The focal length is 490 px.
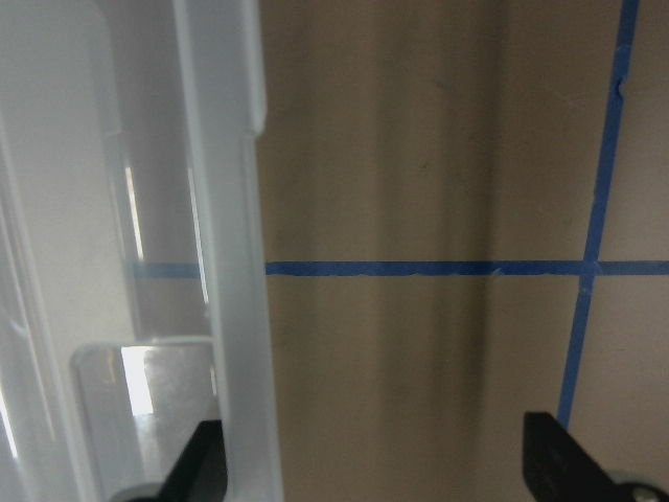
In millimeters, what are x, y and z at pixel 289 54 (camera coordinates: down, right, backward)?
(-111, -27, -276)

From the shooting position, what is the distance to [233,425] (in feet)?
0.610

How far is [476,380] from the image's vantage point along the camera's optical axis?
13.44 inches

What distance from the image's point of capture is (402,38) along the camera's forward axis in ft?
0.904

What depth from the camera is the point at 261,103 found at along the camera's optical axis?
27.8cm

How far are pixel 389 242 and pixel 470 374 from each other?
0.114 meters

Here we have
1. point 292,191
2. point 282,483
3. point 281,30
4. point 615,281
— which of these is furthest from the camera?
point 282,483

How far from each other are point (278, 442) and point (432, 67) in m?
0.269

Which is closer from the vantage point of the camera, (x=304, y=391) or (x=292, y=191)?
(x=292, y=191)

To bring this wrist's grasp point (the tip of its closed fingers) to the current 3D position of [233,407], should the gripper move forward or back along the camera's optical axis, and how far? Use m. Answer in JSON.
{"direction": "forward", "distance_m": 0.029}

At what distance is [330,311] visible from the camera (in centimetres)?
32.2

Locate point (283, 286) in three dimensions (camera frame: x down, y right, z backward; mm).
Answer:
(23, -34, -316)

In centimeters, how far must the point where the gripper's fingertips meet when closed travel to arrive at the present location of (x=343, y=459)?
21.8

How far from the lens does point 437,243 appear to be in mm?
311

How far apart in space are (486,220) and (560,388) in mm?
139

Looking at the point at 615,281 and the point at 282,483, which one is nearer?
the point at 615,281

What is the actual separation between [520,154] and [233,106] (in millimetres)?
173

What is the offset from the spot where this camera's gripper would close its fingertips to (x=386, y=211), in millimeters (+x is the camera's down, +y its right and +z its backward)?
(-82, 19, -144)

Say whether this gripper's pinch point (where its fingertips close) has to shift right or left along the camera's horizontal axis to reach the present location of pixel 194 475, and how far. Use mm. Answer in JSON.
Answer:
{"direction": "left", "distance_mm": 45}

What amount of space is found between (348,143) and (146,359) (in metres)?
0.188

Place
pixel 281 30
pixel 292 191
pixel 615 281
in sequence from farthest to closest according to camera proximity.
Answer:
pixel 615 281 > pixel 292 191 > pixel 281 30

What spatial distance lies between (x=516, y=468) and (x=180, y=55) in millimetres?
365

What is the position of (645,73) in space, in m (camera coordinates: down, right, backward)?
(-0.105, 0.183, -0.286)

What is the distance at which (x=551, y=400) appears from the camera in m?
0.348

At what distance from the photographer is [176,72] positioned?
276 mm

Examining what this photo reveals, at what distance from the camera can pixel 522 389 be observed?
1.131 ft

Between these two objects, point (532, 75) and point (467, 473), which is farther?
point (467, 473)
